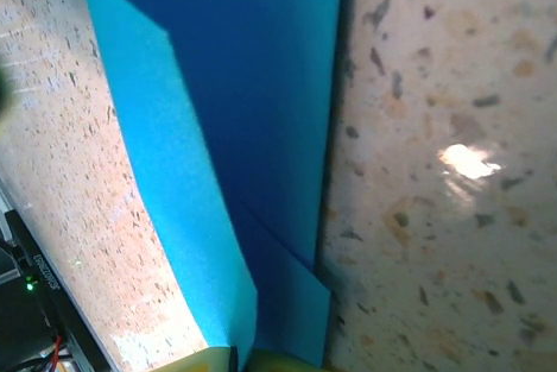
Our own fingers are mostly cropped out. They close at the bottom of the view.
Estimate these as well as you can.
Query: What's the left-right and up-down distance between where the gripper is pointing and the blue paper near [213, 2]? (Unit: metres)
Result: Left: 0.004m; up: 0.068m.
